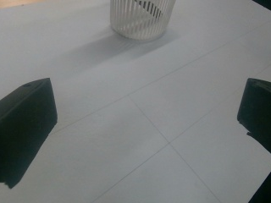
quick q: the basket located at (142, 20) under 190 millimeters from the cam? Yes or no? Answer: no
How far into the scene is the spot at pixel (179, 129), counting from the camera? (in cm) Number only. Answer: 25.7
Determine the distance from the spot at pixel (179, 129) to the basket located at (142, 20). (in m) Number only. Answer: 0.196
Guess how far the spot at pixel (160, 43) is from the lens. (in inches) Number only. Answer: 14.4
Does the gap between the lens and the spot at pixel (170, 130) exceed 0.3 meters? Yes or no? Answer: no
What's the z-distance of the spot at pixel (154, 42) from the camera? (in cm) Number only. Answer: 36.3
